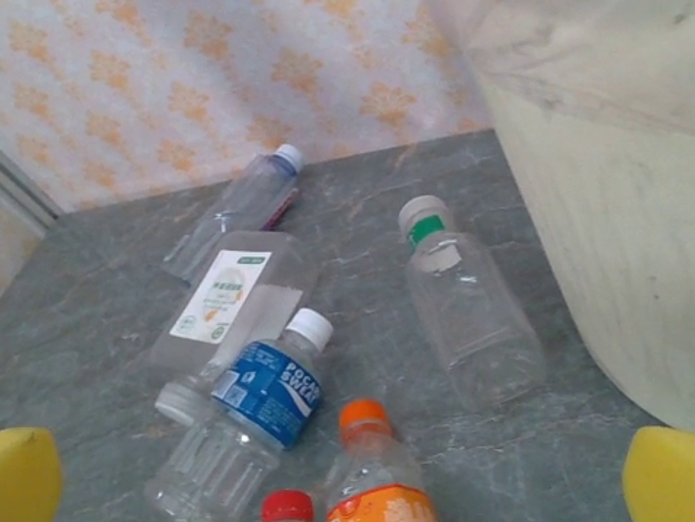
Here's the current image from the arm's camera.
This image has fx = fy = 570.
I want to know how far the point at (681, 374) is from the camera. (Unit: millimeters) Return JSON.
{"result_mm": 249}
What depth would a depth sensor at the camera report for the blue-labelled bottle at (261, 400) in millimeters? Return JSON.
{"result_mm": 363}
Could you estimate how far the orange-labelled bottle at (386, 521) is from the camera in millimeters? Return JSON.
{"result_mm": 286}
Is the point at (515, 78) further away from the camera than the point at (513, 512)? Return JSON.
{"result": false}
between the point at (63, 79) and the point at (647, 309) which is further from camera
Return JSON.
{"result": "point at (63, 79)"}
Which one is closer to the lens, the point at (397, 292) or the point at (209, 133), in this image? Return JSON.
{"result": "point at (397, 292)"}
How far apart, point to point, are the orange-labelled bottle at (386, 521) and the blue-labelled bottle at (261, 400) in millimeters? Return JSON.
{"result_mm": 114}
